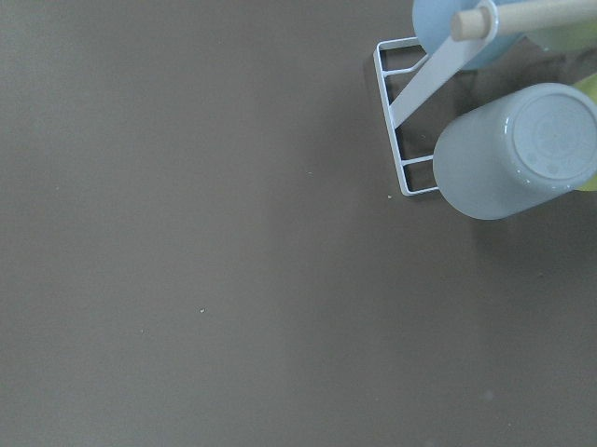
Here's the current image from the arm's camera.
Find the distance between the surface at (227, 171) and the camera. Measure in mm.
367 mm from the camera.
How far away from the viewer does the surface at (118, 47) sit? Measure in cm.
Estimated at 36.8 cm.
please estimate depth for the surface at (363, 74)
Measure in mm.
Its depth is about 378 mm.
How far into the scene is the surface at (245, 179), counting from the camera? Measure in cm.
It's 36.8 cm away.
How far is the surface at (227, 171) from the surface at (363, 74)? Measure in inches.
Approximately 5.7 in.
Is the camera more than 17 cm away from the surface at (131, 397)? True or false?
True.
